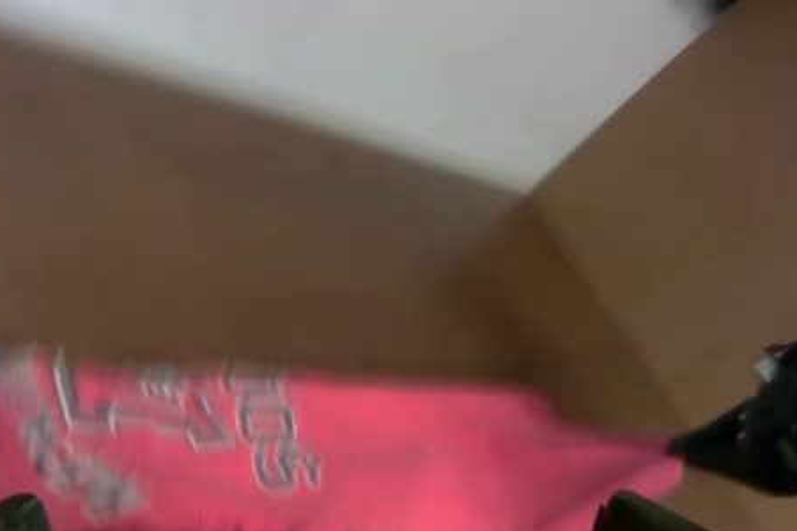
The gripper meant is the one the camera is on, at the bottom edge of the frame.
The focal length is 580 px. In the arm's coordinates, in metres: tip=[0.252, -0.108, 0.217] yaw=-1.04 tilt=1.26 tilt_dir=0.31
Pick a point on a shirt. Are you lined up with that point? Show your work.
Shirt: at (374, 462)
Spot straight below the gripper: below the picture
Error right in the picture ≈ 0.193 m
Error up in the picture ≈ 0.164 m
Picture right, in the arm's axes = (cos(yaw), sin(yaw)) = (cos(-1.04), sin(-1.04)) = (0.506, -0.862)
Picture up, in the arm's axes = (-sin(yaw), cos(yaw)) = (0.862, 0.506)
Move = error right × picture right + error up × picture up = 0.193 × (0.506, -0.862) + 0.164 × (0.862, 0.506) = (0.239, -0.083) m
Target = tip + move = (0.252, -0.108) + (0.239, -0.083) = (0.491, -0.191) m
Length of the move = √(0.239² + (-0.083)²) = 0.253 m
Lined up (within 0.02 m)? 0.253 ≥ 0.02, so no
